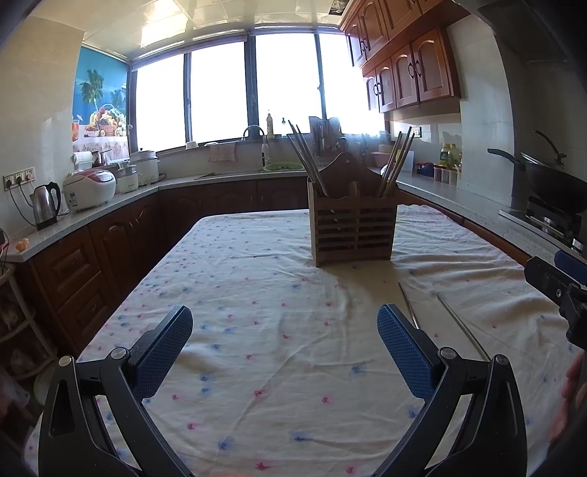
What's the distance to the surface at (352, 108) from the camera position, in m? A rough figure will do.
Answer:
About 1.82 m.
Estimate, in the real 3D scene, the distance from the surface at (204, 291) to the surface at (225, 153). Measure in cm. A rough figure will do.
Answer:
About 174 cm.
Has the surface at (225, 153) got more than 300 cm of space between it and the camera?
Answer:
No.
